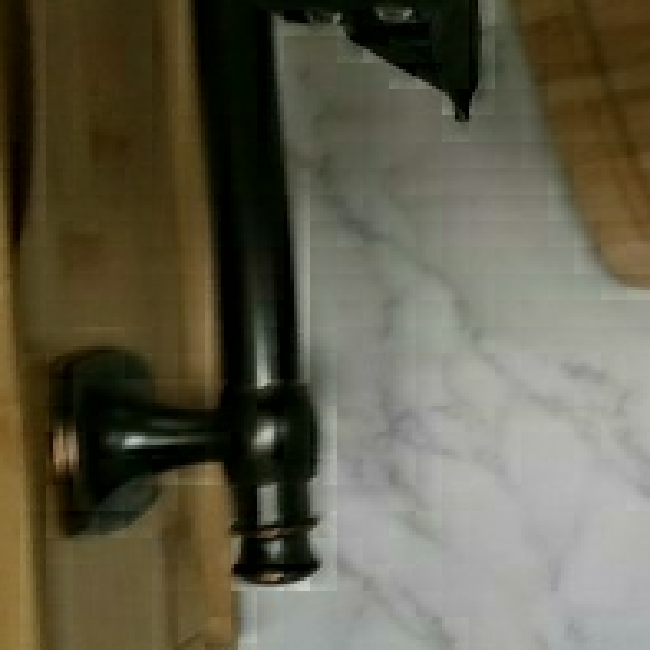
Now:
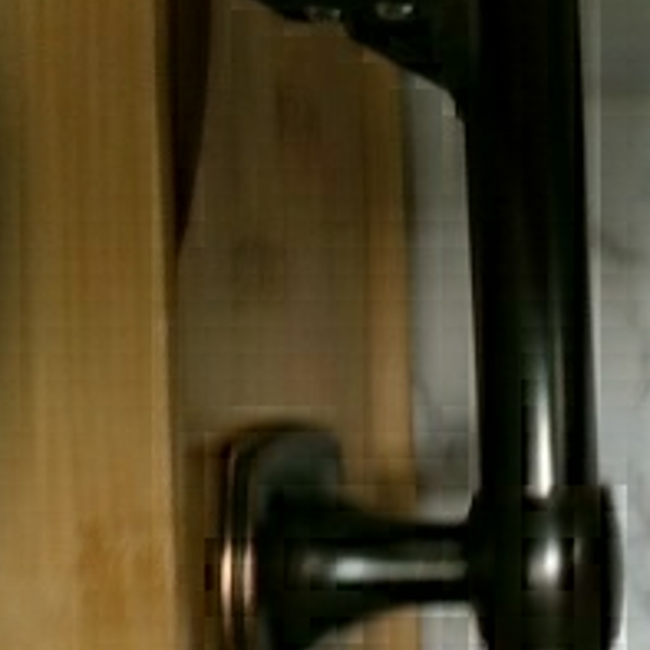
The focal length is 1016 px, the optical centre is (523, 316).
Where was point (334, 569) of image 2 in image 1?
[130, 437]
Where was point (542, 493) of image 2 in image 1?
[261, 385]
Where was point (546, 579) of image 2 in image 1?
[264, 435]
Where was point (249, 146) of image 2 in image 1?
[72, 175]
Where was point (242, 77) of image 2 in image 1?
[66, 131]
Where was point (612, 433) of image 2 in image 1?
[364, 362]
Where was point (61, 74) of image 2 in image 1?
out of view
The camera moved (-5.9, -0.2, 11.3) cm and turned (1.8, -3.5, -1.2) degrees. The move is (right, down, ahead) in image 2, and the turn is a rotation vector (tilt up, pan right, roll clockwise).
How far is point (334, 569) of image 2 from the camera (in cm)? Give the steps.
Match in image 1: (130, 437)
Lens distortion: small
Corrected for the turn = (130, 437) rotated by (-1.8, 3.5, 1.2) degrees = (196, 459)
Parallax in x = 196 - 334 = -138 px
Pixels from centre = 196 - 523 = -327 px
Depth = (focal length * move right - pixels from centre * move ahead) / parallax = (1016 * (-5.9) - (-327) * 11.3) / (-138) = (-5994.4 - (-3695.1)) / (-138) = -2299.3 / (-138) = 16.7 cm
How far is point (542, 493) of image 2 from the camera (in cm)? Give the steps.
Match in image 1: (261, 385)
Lens distortion: small
Corrected for the turn = (261, 385) rotated by (-1.8, 3.5, 1.2) degrees = (324, 411)
Parallax in x = 324 - 542 = -218 px
Pixels from centre = 324 - 523 = -199 px
Depth = (focal length * move right - pixels from centre * move ahead) / parallax = (1016 * (-5.9) - (-199) * 11.3) / (-218) = (-5994.4 - (-2248.7)) / (-218) = -3745.7 / (-218) = 17.2 cm
